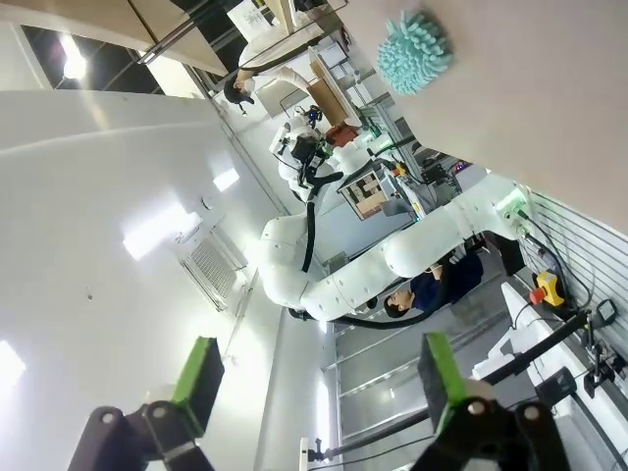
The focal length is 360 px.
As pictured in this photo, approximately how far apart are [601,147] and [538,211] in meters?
0.57

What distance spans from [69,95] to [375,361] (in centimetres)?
422.4

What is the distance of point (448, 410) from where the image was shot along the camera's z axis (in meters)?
0.10

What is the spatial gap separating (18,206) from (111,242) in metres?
0.71

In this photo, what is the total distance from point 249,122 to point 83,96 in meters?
2.83

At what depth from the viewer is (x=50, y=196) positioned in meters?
1.77

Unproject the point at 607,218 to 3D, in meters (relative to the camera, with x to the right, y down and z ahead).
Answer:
(0.309, -0.025, 0.282)

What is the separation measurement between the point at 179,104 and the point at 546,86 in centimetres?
461.1

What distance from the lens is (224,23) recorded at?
428.4 cm

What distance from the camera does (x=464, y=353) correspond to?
11.283ft

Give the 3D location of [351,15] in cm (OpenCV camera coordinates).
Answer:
(9.2, -56.1, 74.9)

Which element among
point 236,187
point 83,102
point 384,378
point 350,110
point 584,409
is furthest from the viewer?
point 236,187

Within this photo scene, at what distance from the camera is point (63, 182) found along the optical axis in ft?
6.30

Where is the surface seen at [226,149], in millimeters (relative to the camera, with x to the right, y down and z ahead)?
(-1202, -1261, 4616)

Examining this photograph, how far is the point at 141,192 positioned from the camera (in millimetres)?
2629

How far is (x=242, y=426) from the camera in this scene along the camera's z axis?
222.9 centimetres

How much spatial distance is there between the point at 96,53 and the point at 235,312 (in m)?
3.32

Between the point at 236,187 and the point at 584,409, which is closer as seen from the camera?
the point at 584,409

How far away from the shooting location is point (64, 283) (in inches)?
63.59

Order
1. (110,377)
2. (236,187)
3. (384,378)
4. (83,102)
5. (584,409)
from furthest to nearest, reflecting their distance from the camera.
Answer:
(236,187) → (384,378) → (83,102) → (110,377) → (584,409)

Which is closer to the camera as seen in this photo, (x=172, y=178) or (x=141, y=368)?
(x=141, y=368)

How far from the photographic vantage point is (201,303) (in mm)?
2607

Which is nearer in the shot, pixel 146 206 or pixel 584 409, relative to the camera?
pixel 584 409
